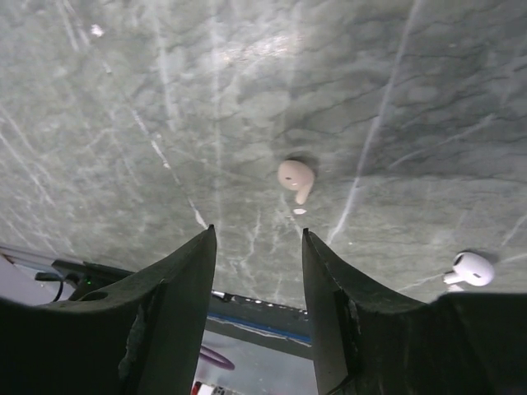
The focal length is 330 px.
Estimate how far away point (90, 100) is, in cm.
19.4
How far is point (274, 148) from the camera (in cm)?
16.8
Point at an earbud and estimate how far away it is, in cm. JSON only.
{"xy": [295, 176], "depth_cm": 16.8}
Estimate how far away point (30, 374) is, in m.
0.040
